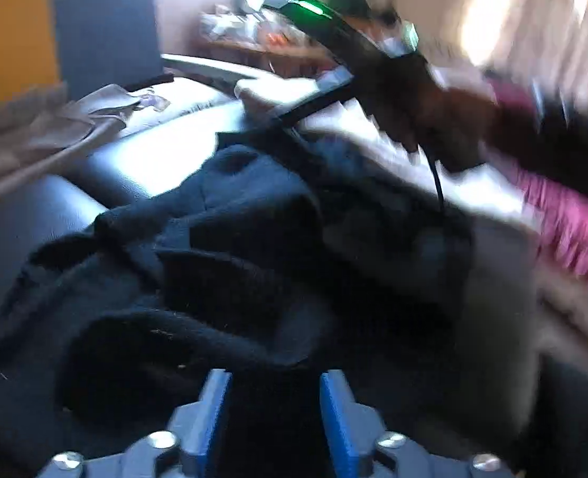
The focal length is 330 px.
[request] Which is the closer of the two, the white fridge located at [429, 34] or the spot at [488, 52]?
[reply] Not in frame.
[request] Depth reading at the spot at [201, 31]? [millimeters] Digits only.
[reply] 1286
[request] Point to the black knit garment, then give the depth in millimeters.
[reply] [230, 251], 184 mm
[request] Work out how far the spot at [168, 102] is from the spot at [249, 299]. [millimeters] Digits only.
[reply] 772
